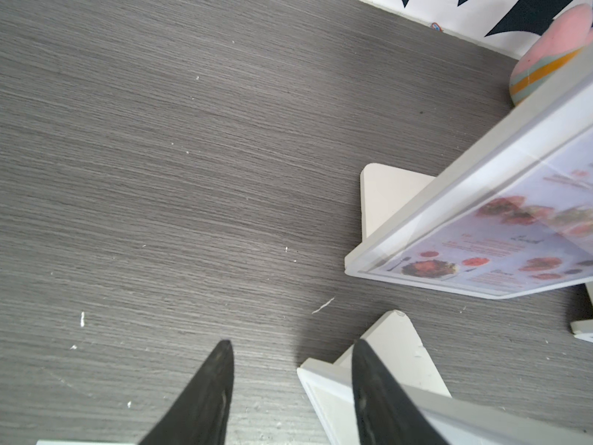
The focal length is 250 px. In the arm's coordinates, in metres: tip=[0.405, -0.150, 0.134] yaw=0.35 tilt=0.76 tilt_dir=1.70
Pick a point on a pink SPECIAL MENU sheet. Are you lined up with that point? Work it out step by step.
Pink SPECIAL MENU sheet: at (552, 230)
Where the gripper would land, going straight down: (260, 318)
Error right in the image ≈ 0.142 m
Error up in the image ≈ 0.049 m
Image right, in the arm's axes = (cos(yaw), sin(yaw)) = (cos(0.35), sin(0.35)) = (0.939, 0.343)
Image up, in the arm's axes = (-sin(yaw), cos(yaw)) = (-0.343, 0.939)
Move = error right × image right + error up × image up = 0.142 × (0.939, 0.343) + 0.049 × (-0.343, 0.939) = (0.117, 0.095) m
Goal = tip + move = (0.405, -0.150) + (0.117, 0.095) = (0.522, -0.055) m
Length of the move = √(0.117² + 0.095²) = 0.151 m
Lined up (within 0.02 m)? 0.151 ≥ 0.02, so no
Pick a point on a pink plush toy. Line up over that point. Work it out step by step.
Pink plush toy: at (569, 33)
Where the gripper would land, going straight down: (260, 318)
Error right in the image ≈ 0.292 m
Error up in the image ≈ 0.248 m
Image right, in the arm's axes = (cos(yaw), sin(yaw)) = (cos(0.35), sin(0.35)) = (0.939, 0.343)
Image up, in the arm's axes = (-sin(yaw), cos(yaw)) = (-0.343, 0.939)
Move = error right × image right + error up × image up = 0.292 × (0.939, 0.343) + 0.248 × (-0.343, 0.939) = (0.189, 0.333) m
Goal = tip + move = (0.405, -0.150) + (0.189, 0.333) = (0.594, 0.183) m
Length of the move = √(0.189² + 0.333²) = 0.383 m
Lined up before the move (within 0.02 m)? 0.383 ≥ 0.02, so no
